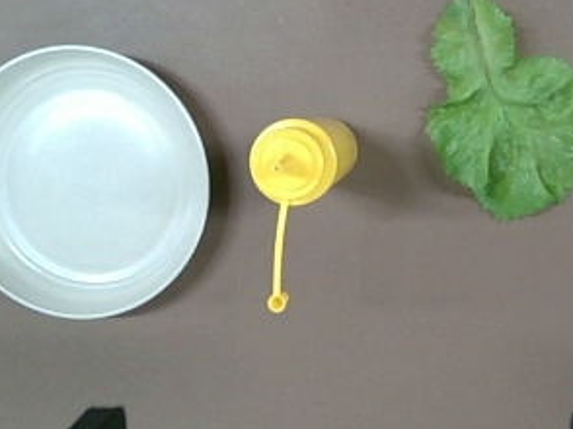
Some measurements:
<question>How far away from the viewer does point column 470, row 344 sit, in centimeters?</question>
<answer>54.8cm</answer>
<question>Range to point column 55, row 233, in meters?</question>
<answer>0.600m</answer>
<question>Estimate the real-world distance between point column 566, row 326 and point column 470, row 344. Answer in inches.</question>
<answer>2.8in</answer>
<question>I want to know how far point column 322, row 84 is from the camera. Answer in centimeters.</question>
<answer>54.5cm</answer>
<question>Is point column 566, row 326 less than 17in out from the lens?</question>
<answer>Nope</answer>
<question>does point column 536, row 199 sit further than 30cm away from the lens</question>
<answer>Yep</answer>
